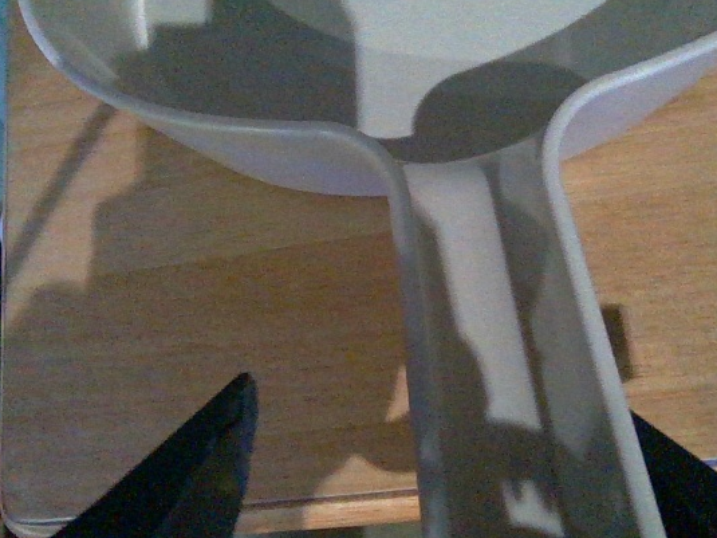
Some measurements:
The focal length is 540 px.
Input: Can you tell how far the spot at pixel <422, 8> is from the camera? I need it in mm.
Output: 178 millimetres from the camera.
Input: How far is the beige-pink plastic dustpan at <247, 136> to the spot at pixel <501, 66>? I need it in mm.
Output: roughly 102 millimetres
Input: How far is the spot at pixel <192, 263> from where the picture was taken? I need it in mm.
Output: Somewhere near 171 millimetres.
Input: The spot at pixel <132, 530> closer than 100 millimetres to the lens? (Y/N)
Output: Y.
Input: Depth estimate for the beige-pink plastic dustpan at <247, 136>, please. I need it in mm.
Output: Depth: 103 millimetres.
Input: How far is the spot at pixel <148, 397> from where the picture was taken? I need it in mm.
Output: Roughly 164 millimetres.
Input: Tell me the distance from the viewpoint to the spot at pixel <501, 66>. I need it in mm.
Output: It's roughly 170 millimetres from the lens.
